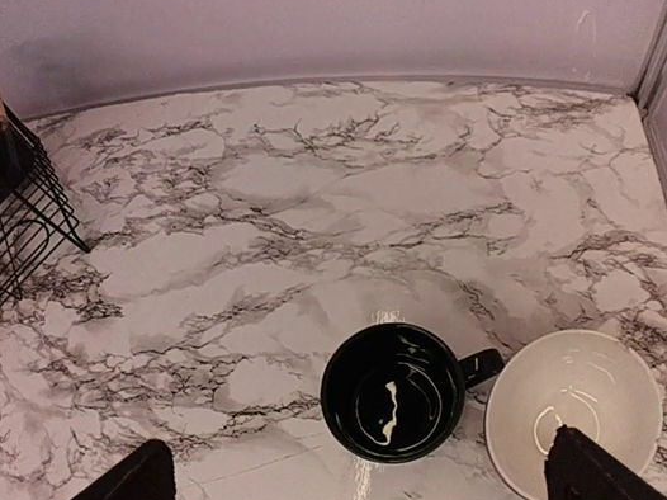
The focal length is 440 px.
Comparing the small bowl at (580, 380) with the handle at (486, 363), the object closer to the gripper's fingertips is the handle.
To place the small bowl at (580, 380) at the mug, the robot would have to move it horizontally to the left in the image.
